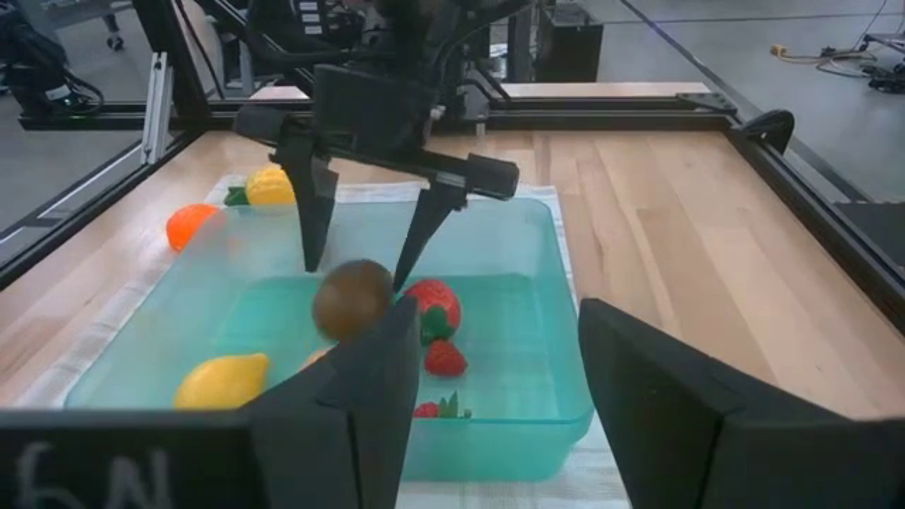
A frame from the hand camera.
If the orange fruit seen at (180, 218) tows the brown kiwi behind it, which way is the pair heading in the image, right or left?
left
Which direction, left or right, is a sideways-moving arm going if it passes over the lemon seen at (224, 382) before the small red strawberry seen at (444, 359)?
right
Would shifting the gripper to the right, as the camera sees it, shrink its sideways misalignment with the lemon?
no
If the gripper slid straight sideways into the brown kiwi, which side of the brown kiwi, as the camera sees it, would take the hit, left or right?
right
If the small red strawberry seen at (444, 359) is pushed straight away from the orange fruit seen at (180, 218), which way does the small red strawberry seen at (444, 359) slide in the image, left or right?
right
